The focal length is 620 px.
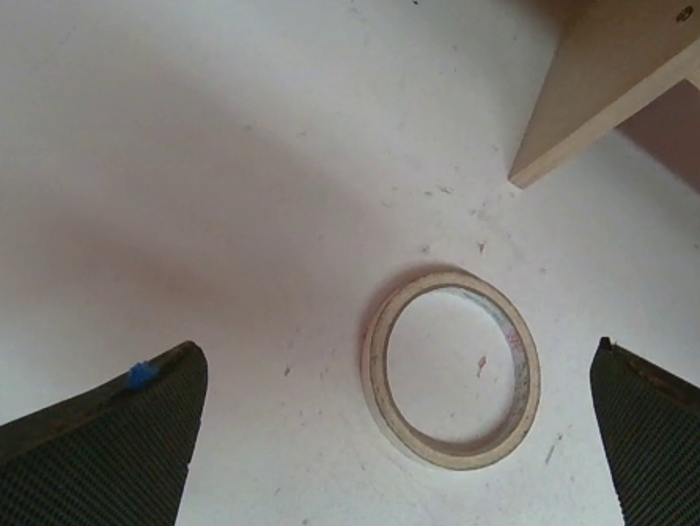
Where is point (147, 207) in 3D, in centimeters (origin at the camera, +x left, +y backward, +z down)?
(8.2, -26.1, -2.3)

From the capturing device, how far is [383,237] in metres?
0.30

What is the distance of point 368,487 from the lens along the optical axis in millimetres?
256

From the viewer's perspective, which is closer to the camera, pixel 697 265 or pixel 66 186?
pixel 66 186

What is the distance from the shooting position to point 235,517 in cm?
23.4

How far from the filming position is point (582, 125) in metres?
0.29

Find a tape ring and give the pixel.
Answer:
(452, 369)

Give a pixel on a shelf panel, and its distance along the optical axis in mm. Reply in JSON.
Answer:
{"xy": [688, 30], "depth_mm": 247}

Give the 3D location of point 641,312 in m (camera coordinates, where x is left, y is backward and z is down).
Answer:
(-0.171, -0.350, 0.029)

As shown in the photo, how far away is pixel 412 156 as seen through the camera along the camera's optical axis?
0.32 m

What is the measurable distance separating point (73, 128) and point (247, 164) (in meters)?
0.07

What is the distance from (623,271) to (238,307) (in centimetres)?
22.9

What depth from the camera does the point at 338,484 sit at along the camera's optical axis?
0.826 feet

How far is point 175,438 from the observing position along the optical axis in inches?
5.21

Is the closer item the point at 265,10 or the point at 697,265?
the point at 265,10

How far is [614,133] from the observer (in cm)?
39.2

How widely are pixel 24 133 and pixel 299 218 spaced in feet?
0.37

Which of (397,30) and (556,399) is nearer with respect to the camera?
(556,399)

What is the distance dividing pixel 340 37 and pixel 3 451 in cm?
28.6
